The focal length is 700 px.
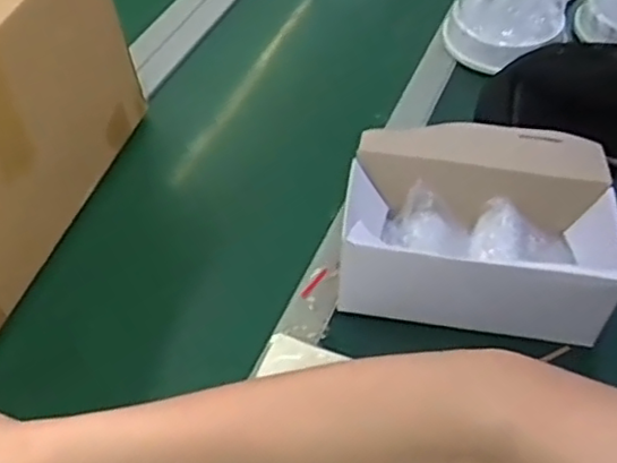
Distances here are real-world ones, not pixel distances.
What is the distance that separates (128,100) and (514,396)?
61.1cm

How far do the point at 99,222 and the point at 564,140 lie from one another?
1.555 ft

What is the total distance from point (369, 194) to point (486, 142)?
129mm

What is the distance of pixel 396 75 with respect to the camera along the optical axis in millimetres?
876

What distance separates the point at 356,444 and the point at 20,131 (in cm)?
44.6

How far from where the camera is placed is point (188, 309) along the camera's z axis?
2.386 feet

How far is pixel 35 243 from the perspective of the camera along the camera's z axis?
2.251 ft

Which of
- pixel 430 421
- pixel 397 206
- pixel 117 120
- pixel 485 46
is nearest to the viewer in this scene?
pixel 430 421

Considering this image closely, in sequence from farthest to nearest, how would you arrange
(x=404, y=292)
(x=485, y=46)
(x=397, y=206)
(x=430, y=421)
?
(x=485, y=46) > (x=397, y=206) > (x=404, y=292) > (x=430, y=421)

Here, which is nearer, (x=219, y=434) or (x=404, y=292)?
(x=219, y=434)

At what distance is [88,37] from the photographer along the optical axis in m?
0.72

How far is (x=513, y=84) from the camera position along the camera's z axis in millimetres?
789

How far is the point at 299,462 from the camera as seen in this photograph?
376 mm

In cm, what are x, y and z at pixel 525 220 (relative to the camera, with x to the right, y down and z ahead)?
(20.9, -1.1, 69.0)

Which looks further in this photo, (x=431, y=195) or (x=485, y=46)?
(x=485, y=46)

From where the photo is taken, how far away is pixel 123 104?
0.81 m

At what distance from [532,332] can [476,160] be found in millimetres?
169

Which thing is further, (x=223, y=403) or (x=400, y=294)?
(x=400, y=294)

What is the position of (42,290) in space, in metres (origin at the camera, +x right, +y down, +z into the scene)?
(-0.275, 0.061, 0.720)

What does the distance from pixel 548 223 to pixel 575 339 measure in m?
0.12

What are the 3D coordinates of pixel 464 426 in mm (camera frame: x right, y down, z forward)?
(74, 93, 344)

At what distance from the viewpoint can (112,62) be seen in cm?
76.8

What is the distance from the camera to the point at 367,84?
86.5 cm
